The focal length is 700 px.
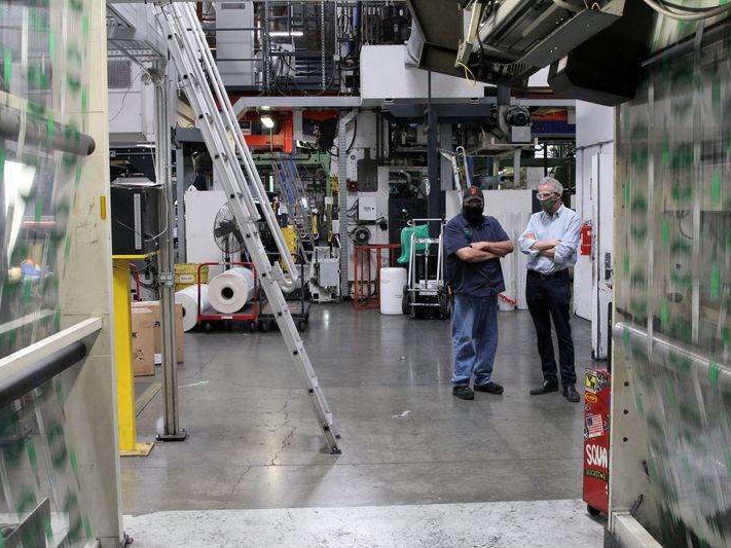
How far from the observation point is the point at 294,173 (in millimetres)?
12752

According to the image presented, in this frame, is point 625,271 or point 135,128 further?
point 135,128

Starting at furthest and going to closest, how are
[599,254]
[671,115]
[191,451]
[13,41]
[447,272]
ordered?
[599,254], [447,272], [191,451], [671,115], [13,41]

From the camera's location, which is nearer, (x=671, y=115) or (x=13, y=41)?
(x=13, y=41)

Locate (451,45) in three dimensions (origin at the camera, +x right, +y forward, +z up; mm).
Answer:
(452, 3643, 1195)

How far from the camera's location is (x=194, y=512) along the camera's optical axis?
3319 mm

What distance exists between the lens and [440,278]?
969 cm

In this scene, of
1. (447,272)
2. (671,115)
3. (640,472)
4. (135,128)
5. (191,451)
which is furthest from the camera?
(135,128)

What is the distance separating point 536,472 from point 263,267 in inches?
75.8

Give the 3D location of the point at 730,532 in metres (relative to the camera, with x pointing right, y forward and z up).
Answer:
(0.99, 1.88, -0.70)

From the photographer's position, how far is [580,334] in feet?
26.5

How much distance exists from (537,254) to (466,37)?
276 centimetres

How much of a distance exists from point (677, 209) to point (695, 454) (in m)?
0.74

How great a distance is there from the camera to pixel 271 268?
414 cm

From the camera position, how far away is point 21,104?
6.13 feet

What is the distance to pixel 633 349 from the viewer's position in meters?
2.47

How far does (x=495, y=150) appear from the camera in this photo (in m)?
11.9

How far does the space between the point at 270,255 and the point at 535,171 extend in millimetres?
5604

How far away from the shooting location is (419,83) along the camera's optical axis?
1019cm

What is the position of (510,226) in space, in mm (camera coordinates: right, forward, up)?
(2118, 10154, 691)

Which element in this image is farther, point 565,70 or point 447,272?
point 447,272

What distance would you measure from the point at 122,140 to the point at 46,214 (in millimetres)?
7679

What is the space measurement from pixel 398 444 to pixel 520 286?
20.6 feet
